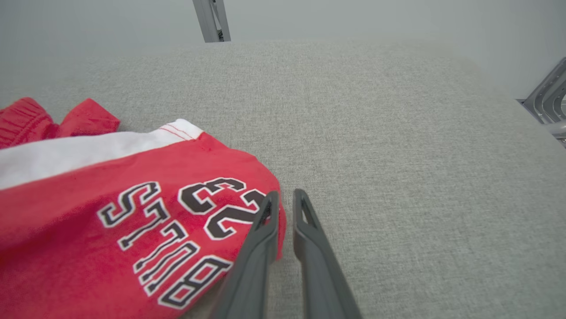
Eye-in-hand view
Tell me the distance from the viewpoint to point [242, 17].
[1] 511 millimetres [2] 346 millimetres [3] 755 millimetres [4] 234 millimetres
1
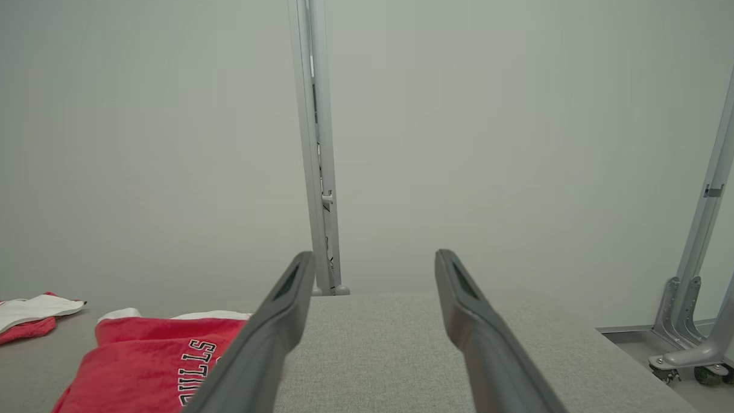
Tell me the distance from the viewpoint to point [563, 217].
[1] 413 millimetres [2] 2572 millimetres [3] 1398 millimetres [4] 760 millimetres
4
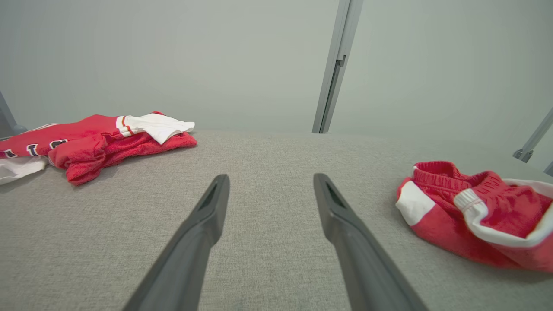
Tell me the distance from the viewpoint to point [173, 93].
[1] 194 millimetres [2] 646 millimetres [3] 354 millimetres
2
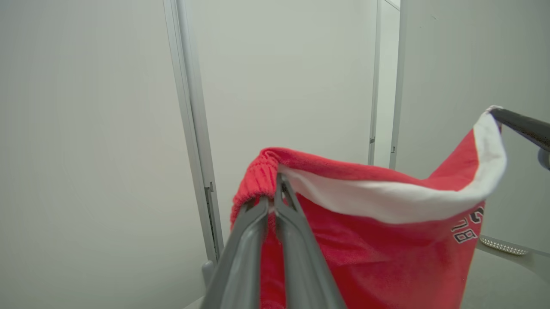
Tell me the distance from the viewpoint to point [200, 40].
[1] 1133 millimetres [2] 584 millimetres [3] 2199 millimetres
2
